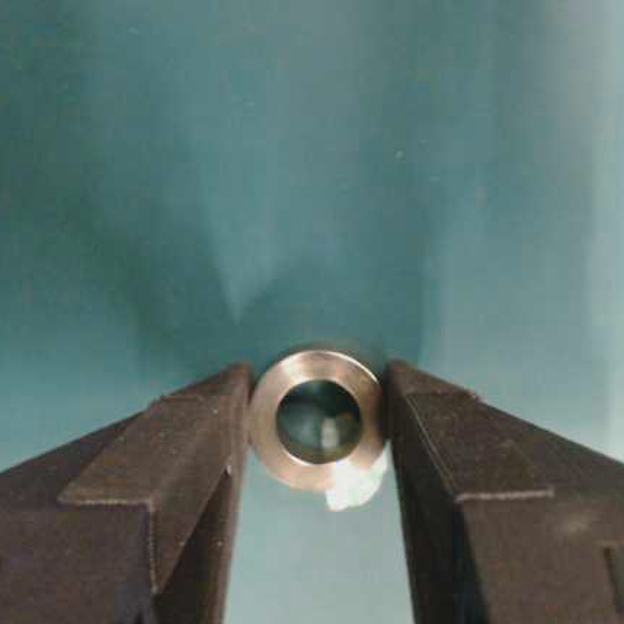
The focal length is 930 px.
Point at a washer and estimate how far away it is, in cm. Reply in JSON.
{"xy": [317, 416], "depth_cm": 16.9}
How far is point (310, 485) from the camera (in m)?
0.163
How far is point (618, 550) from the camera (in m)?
0.088
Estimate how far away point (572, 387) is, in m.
0.172
